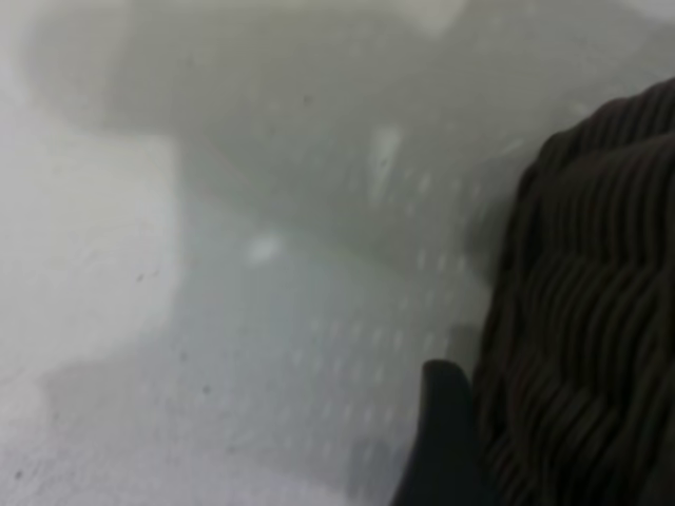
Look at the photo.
Estimate depth: point (324,235). In cm, please.

16.4 centimetres

Along the viewing direction, how far away is point (402,229) (cm)?

17.0 centimetres

Find the depth of point (252,227). In cm, please.

15.9 centimetres

Quick check: how far is point (252,227) from point (410,45) (cm)?

6.0 centimetres

How far does the camera sit from point (270,286) (cm)?

16.3 centimetres

Estimate the camera's range to point (410,45). In cm, please.

16.3 centimetres

